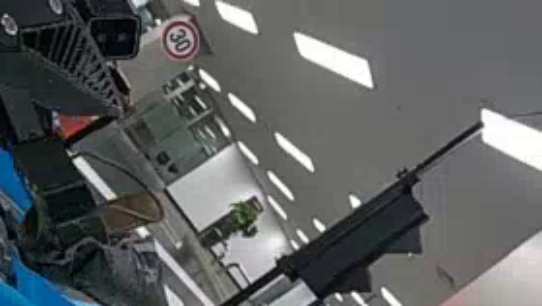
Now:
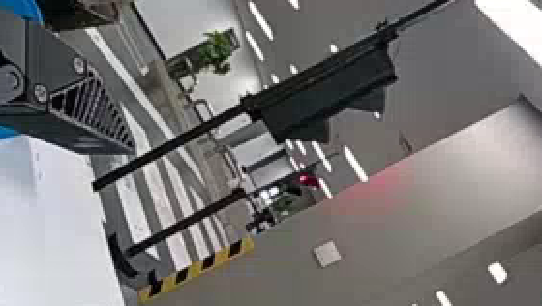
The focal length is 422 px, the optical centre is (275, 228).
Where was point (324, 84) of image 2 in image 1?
[357, 235]
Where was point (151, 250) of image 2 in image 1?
out of view
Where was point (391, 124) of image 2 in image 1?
[426, 259]
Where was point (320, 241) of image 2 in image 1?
out of view
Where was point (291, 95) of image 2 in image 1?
[326, 250]
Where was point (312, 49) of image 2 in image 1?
[333, 203]
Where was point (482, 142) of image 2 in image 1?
[533, 266]
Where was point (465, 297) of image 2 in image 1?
out of view
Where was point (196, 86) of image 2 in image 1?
[227, 251]
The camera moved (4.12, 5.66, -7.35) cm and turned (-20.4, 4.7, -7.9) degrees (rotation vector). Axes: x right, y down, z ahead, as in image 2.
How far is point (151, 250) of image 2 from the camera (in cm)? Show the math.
Same point in image 1: out of view, so can't triangulate
Estimated depth ≈ 331.7 cm
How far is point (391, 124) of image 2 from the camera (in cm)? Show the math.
Same point in image 1: (426, 259)
Lens distortion: small
With the camera's turn undone = (426, 259) rotated by (20.4, -4.7, 7.9) degrees = (396, 126)
Shift in x = 396 - 391 = 5 px, too small to triangulate
Estimated depth ≈ 487.0 cm
